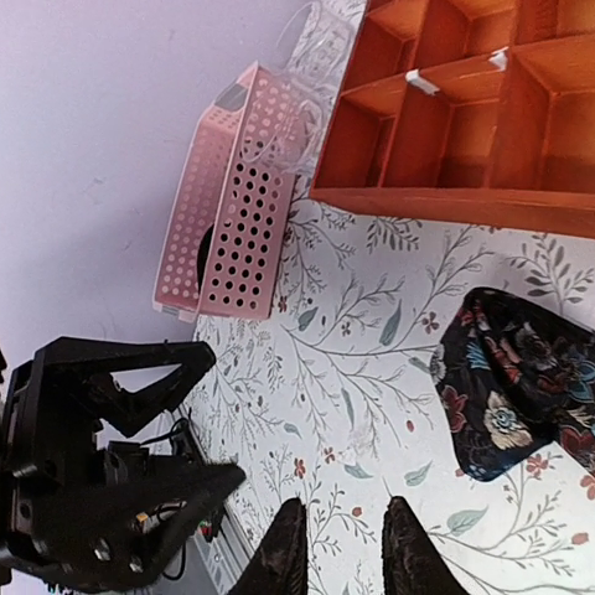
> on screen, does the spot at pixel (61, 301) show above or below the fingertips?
above
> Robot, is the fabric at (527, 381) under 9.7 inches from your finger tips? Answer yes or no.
yes
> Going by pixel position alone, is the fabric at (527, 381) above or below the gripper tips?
above
